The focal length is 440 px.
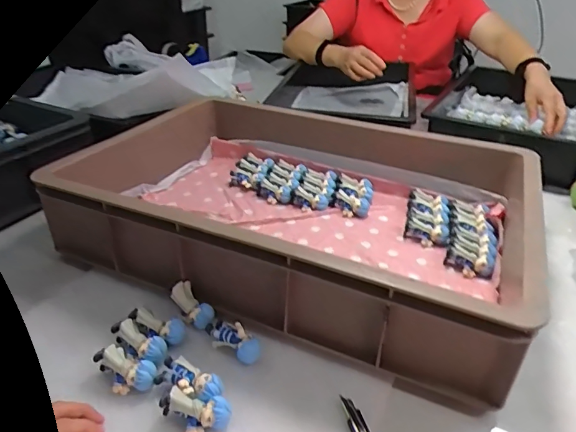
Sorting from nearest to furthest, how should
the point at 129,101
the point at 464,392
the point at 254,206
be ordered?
the point at 464,392 < the point at 254,206 < the point at 129,101

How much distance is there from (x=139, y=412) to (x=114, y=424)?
23mm

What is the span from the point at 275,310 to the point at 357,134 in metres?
0.380

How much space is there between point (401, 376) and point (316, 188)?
0.371 m

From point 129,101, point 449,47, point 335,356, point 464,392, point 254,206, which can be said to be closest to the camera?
point 464,392

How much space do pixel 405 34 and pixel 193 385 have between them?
1122 millimetres

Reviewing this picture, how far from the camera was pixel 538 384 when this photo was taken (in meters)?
0.443

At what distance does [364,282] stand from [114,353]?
0.849 feet

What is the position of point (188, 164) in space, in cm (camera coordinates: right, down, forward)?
(-18.7, -9.7, 82.5)

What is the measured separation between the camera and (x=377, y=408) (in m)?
0.421

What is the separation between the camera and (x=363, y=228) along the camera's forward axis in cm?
69.4

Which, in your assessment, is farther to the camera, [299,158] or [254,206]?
[299,158]

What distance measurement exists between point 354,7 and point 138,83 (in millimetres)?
756

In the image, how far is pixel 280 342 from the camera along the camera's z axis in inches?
18.87

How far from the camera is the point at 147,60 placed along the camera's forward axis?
1.205 m

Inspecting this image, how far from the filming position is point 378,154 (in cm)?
77.7

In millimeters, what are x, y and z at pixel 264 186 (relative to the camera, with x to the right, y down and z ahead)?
(-41, -51, 760)

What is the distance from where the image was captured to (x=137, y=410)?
1.374 ft

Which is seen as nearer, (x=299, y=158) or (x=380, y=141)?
(x=380, y=141)

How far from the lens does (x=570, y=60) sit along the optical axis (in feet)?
3.976

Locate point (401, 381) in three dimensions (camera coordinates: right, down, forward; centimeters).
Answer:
(11.5, 16.6, 44.1)

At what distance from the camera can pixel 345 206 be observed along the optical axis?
714 mm
